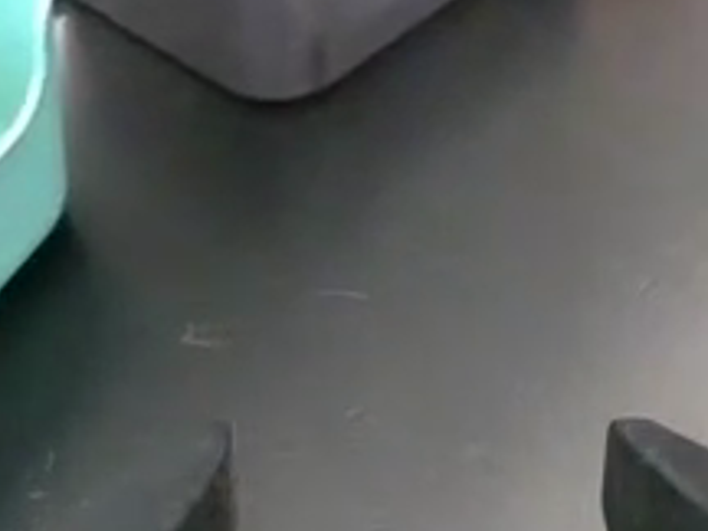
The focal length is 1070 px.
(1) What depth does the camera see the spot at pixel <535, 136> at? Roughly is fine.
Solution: About 33 centimetres from the camera.
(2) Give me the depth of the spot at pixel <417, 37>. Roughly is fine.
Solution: The spot at pixel <417, 37> sits about 36 centimetres away.
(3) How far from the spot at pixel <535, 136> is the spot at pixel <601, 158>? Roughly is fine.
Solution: 2 centimetres
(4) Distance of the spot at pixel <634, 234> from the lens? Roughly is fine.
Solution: Close to 30 centimetres.
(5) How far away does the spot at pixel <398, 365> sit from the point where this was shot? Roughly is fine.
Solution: The camera is 27 centimetres from the spot at pixel <398, 365>.
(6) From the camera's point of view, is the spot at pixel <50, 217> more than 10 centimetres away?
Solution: Yes.
